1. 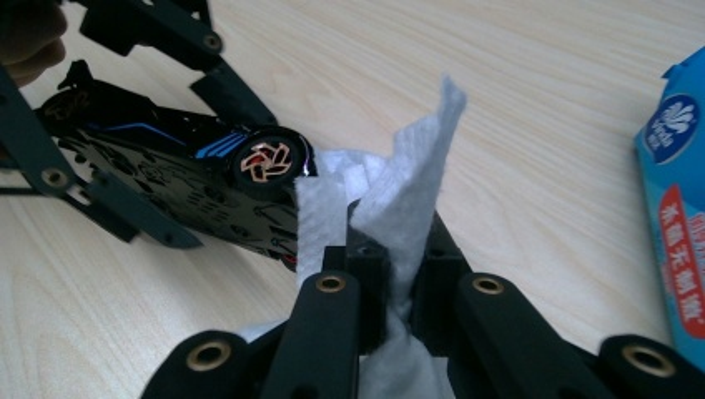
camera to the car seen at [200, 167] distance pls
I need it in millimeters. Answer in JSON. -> {"result_mm": 115}
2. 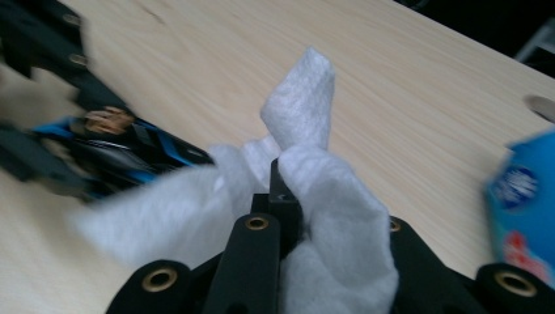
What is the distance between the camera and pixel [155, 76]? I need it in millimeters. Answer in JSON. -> {"result_mm": 253}
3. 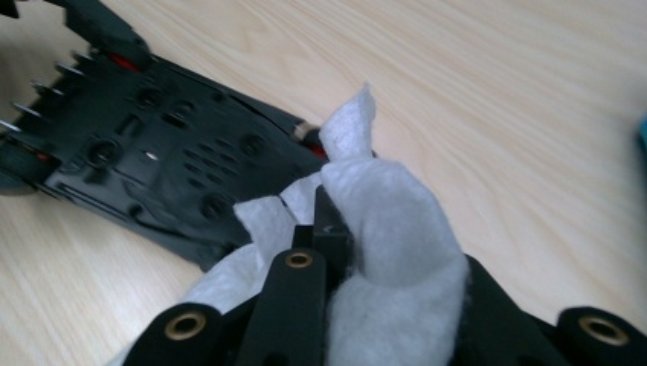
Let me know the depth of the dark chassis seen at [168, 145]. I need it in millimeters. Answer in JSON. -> {"result_mm": 121}
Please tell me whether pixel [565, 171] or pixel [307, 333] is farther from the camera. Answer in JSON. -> {"result": "pixel [565, 171]"}
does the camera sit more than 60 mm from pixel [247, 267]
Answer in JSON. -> {"result": true}
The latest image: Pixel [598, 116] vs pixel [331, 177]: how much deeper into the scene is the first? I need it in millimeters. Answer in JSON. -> {"result_mm": 85}
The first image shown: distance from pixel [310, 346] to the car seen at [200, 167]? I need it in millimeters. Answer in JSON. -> {"result_mm": 81}
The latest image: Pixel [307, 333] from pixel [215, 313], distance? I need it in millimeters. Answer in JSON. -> {"result_mm": 18}
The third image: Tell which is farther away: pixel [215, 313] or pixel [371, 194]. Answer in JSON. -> {"result": "pixel [371, 194]"}
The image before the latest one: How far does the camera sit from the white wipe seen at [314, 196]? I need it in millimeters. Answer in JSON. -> {"result_mm": 80}
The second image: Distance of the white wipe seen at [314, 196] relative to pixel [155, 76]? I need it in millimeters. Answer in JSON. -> {"result_mm": 226}
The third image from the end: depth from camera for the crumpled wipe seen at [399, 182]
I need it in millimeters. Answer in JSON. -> {"result_mm": 80}
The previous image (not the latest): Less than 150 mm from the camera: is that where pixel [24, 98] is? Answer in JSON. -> {"result": false}
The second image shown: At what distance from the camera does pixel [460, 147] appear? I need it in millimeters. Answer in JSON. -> {"result_mm": 249}
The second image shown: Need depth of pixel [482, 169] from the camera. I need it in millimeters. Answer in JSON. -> {"result_mm": 236}
